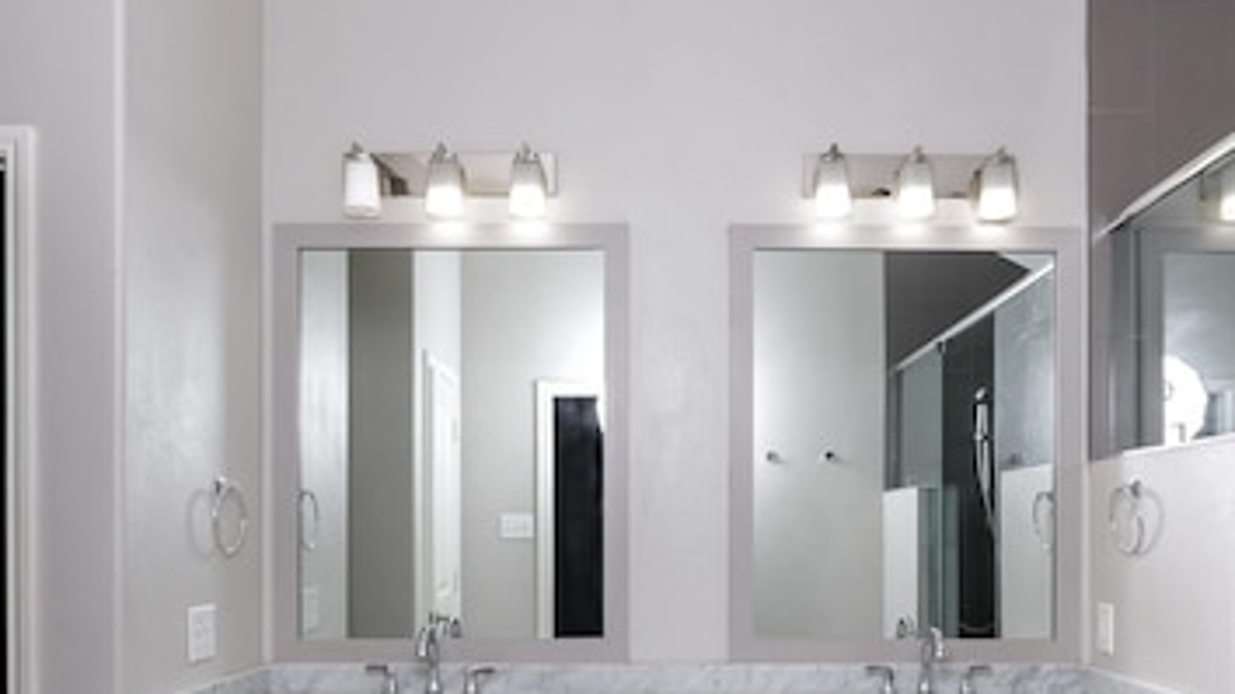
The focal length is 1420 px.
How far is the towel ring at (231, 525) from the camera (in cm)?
322.9
